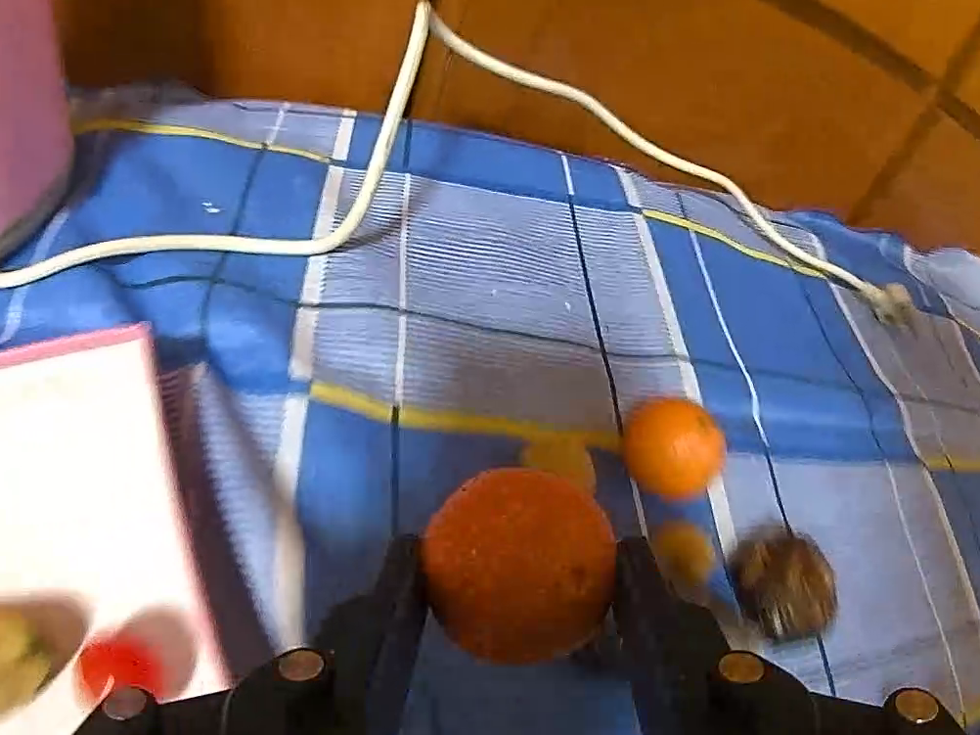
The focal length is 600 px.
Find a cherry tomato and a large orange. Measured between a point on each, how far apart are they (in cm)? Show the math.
Cherry tomato: pixel (111, 662), depth ≈ 11.1 cm
Large orange: pixel (671, 445), depth ≈ 21.5 cm
Offset across the image ≈ 16.2 cm
Depth offset = 21.5 - 11.1 = 10.4 cm
Straight-line distance = √(offset across the image² + depth offset²) = √(16.2² + 10.4²) = 19.3 cm
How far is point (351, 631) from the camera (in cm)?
8.4
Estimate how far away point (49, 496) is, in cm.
14.6
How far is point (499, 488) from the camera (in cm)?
10.7
